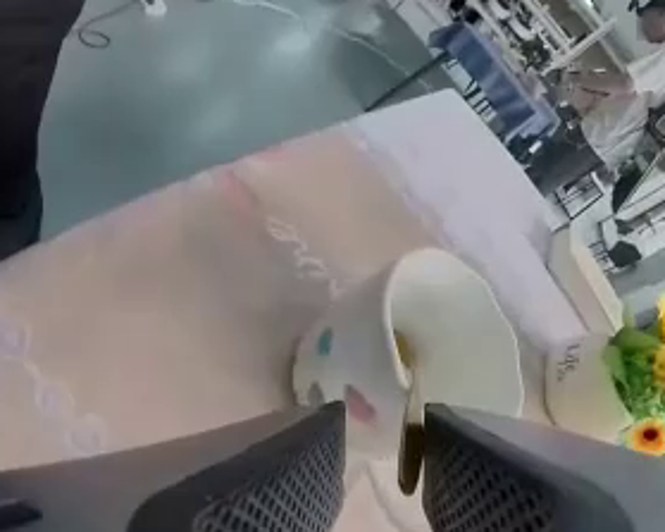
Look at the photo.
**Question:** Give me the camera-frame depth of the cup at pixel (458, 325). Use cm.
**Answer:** Close to 19.7 centimeters.

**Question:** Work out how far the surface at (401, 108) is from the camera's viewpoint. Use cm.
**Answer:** 42.9 centimeters.

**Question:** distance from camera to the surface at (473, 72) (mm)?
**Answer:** 1426 millimeters, roughly.

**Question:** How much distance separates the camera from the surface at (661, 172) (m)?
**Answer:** About 5.130 meters.

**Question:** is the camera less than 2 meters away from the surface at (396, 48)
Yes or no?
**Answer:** No.

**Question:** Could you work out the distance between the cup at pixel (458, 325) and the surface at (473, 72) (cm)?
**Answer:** Around 164.2 centimeters.

